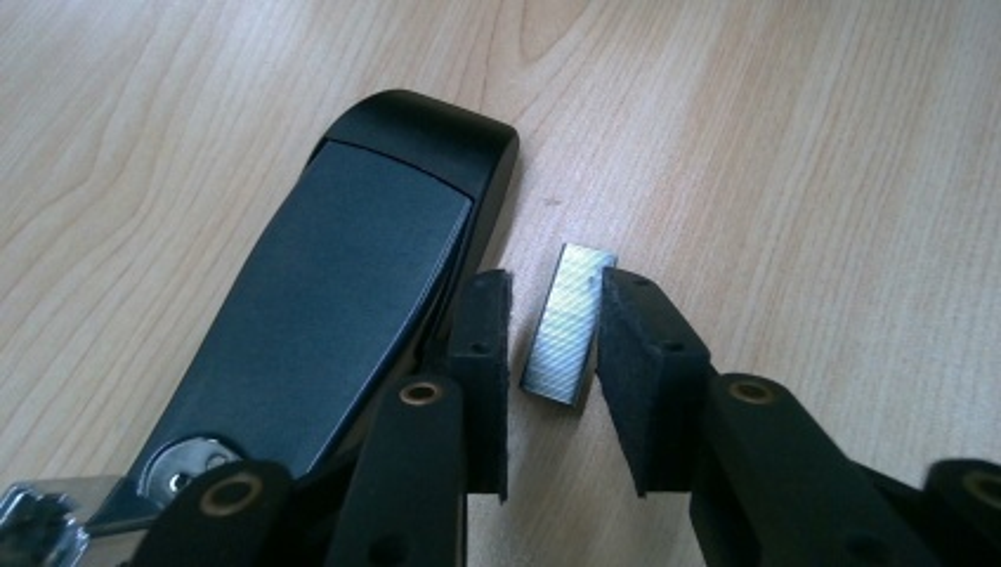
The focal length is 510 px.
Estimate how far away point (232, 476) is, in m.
0.062
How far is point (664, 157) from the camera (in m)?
0.131
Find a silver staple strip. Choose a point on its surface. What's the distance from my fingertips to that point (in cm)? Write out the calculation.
Where the fingertips would meet: pixel (545, 317), depth ≈ 11.4 cm
Silver staple strip: pixel (565, 334), depth ≈ 11.2 cm
Forward = object depth - fingertip depth = 11.2 - 11.4 = -0.2 cm
Right of the fingertips ≈ 0.4 cm
Down from the fingertips ≈ 0.4 cm
Distance = √(forward² + right² + down²) = √((-0.2)² + 0.4² + 0.4²) = 0.6 cm
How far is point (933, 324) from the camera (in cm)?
10.9
